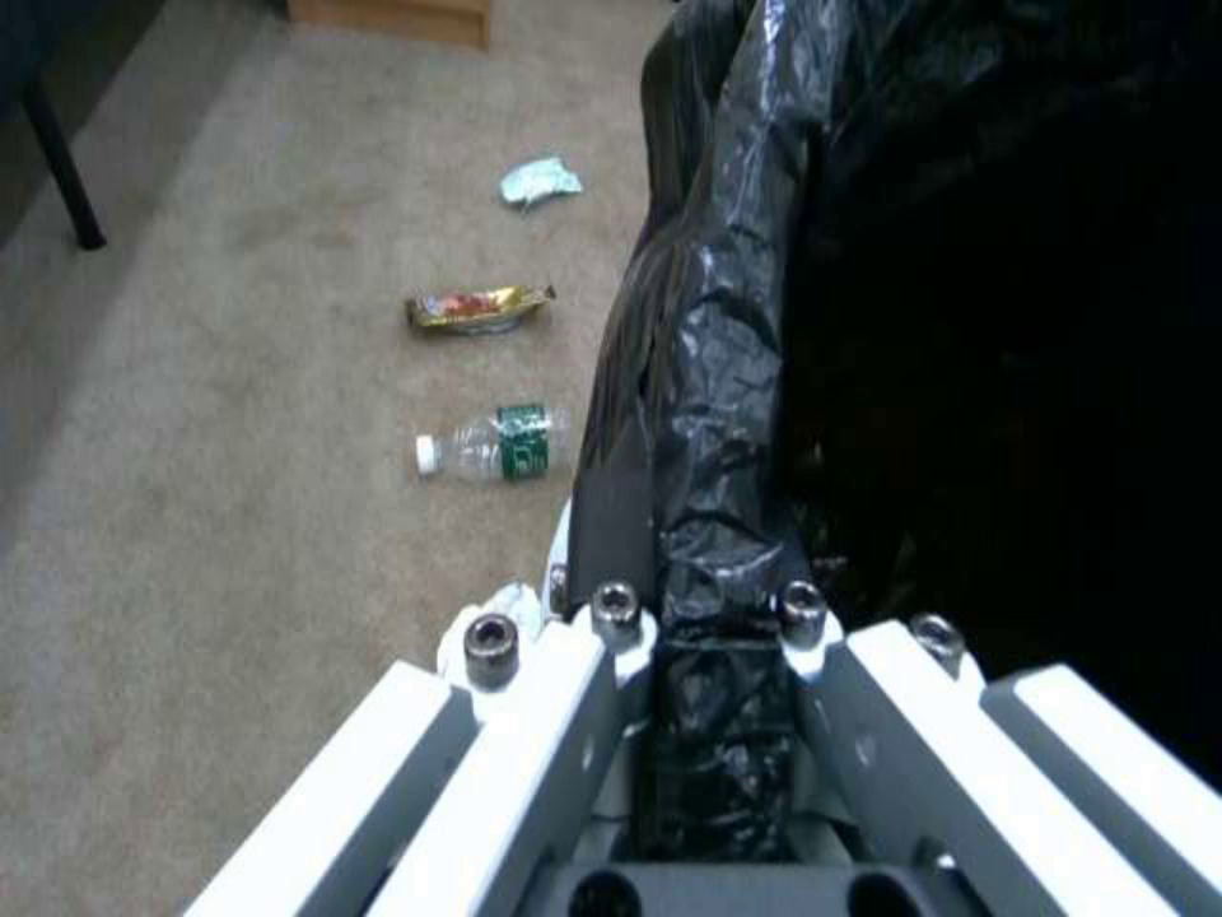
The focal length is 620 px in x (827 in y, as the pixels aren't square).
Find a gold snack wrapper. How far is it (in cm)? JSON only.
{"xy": [494, 310], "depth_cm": 84.1}
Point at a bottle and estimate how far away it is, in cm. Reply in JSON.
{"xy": [516, 443], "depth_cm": 68.8}
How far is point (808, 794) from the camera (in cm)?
9.3
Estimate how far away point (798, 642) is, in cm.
9.4
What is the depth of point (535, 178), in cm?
103.3
